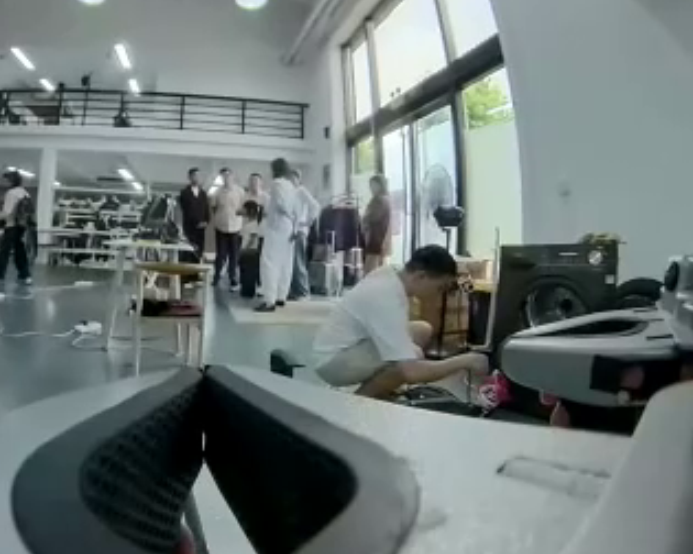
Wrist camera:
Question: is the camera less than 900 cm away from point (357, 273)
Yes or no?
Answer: Yes.

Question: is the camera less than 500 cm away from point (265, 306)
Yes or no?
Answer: Yes.

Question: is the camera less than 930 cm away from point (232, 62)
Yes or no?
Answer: Yes.

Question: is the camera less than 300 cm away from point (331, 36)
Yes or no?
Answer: No.

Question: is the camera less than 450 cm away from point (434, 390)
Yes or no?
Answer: Yes.

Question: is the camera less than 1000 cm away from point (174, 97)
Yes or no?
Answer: Yes.

